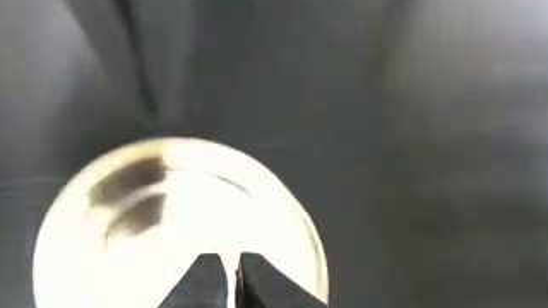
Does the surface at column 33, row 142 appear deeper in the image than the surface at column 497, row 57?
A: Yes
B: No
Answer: B: No
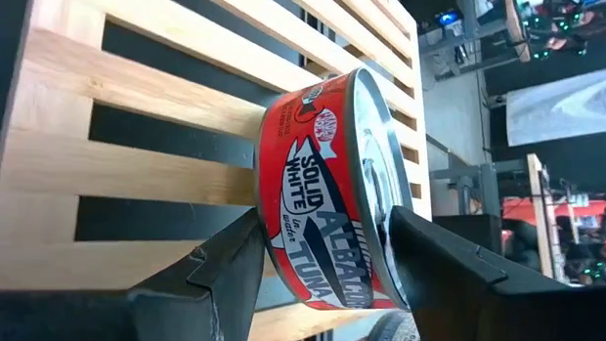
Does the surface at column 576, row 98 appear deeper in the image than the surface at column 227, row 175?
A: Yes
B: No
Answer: A: Yes
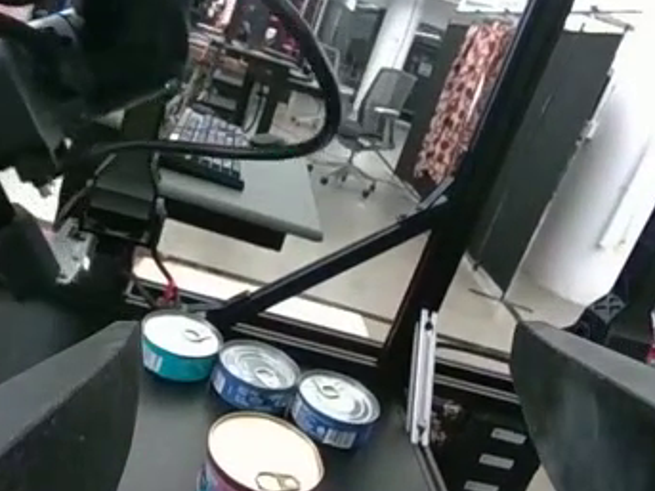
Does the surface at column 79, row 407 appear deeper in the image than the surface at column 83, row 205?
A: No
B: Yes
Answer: A: No
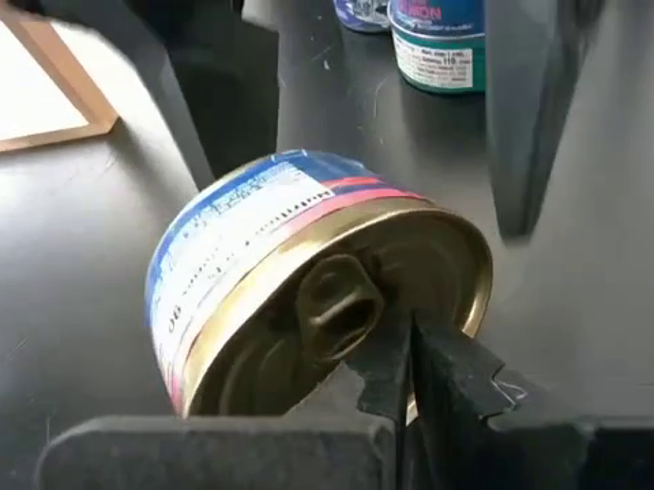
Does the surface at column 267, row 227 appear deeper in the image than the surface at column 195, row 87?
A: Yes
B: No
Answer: B: No
